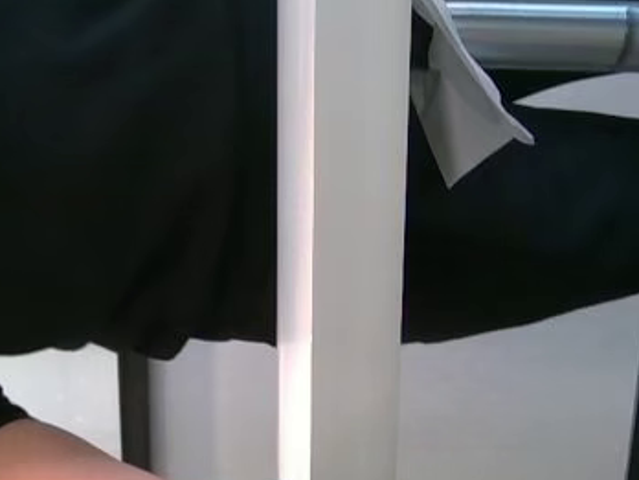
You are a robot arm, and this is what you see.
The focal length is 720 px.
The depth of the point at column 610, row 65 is 12.7 inches.
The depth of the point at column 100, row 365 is 50.5 inches.
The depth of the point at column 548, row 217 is 23.7 inches.
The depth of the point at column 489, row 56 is 12.4 inches.
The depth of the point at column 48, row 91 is 19.9 inches.
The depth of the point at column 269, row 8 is 21.7 inches.
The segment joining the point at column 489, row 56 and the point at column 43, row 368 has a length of 45.5 inches.
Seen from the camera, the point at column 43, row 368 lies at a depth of 50.0 inches.
